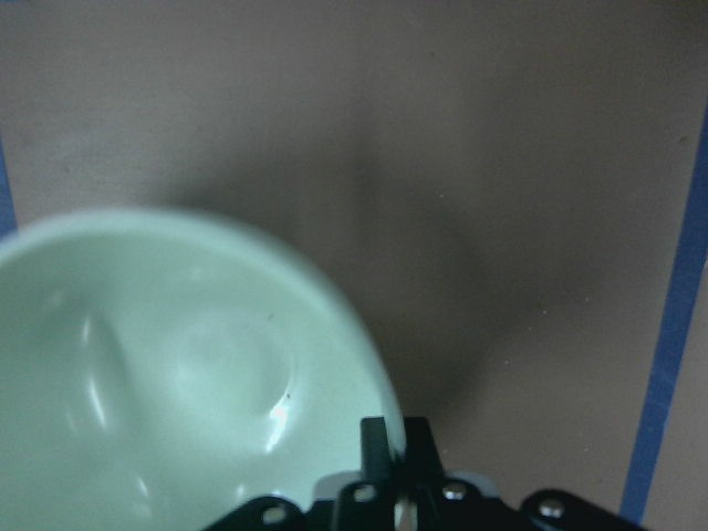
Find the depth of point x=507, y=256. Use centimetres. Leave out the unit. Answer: 17.3
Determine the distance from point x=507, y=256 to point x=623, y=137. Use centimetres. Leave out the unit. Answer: 5.1
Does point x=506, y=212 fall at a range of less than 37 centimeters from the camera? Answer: Yes
